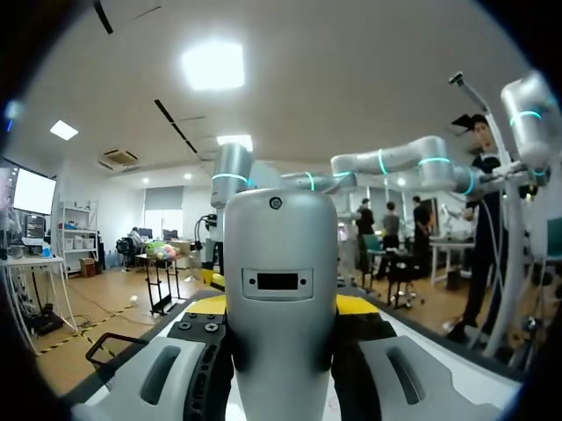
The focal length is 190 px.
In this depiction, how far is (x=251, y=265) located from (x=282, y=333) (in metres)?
0.031

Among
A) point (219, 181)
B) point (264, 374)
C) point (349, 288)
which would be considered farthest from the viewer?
point (349, 288)

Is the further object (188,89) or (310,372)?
(188,89)

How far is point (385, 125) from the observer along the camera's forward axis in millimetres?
2441

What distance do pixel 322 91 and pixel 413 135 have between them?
199.7 centimetres

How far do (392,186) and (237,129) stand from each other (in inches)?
157.00

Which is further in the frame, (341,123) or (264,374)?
(341,123)

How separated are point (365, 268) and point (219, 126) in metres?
3.082

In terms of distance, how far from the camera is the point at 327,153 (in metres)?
3.707

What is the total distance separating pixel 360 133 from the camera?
278.9cm

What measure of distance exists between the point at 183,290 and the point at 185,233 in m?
2.409

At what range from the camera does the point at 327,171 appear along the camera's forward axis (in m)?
4.376

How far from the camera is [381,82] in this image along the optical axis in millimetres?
1524

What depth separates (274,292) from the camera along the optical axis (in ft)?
0.215

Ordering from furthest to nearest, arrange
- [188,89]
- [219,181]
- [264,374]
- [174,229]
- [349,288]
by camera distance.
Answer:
[174,229] > [188,89] > [349,288] > [219,181] > [264,374]

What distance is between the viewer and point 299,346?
0.208 ft

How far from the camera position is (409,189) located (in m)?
3.986

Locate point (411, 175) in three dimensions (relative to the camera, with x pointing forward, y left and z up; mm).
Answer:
(3900, -3222, 1063)

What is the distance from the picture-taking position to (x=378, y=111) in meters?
2.111

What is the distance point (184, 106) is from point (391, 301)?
12.363 feet

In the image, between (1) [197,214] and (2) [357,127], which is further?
(1) [197,214]

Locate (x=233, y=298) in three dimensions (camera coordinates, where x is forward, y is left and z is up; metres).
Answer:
(0.070, 0.022, -0.034)

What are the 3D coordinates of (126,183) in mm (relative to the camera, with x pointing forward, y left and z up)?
(3918, 4659, 986)
